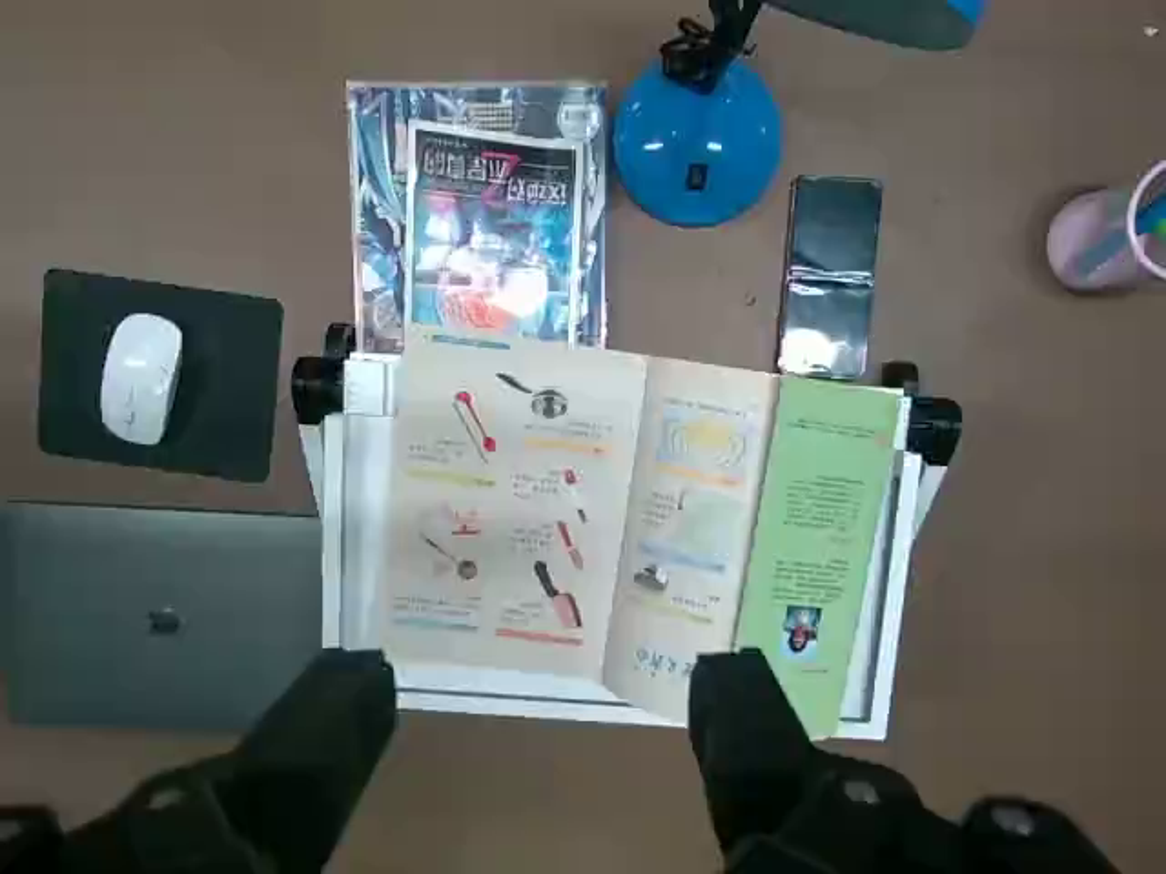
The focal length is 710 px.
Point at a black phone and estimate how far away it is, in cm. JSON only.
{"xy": [831, 241], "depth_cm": 58.9}
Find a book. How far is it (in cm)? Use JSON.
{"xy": [602, 510], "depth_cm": 49.4}
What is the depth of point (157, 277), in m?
0.60
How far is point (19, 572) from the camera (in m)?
0.63
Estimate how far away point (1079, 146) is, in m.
0.58
